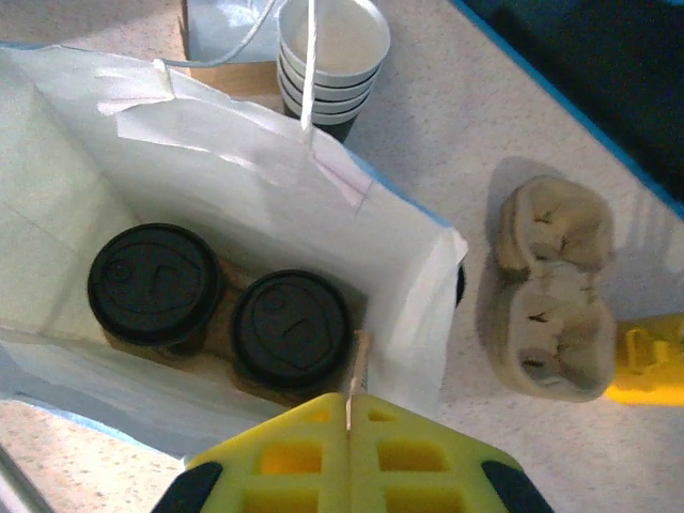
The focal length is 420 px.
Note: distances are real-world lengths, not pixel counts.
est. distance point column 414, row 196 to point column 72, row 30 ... 0.428 meters
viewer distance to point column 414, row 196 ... 0.479 meters
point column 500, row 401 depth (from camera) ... 0.430 meters
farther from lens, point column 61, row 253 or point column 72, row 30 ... Point column 72, row 30
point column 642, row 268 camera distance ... 0.504 meters
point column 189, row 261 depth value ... 0.291 meters
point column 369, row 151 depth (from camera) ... 0.485 meters
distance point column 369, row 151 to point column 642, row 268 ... 0.362 meters
